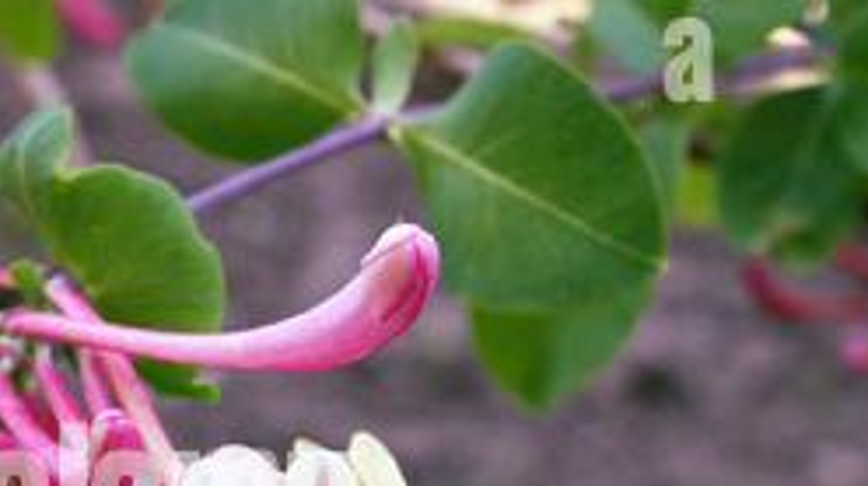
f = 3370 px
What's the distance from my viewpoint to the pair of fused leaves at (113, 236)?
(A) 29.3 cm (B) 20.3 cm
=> A
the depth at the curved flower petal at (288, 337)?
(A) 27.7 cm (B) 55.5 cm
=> A
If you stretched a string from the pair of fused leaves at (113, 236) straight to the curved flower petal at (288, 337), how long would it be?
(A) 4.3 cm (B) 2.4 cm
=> B
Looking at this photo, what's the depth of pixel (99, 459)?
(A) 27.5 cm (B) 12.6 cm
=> A
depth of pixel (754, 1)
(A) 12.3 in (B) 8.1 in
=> A
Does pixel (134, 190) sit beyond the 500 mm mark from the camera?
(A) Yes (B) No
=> B
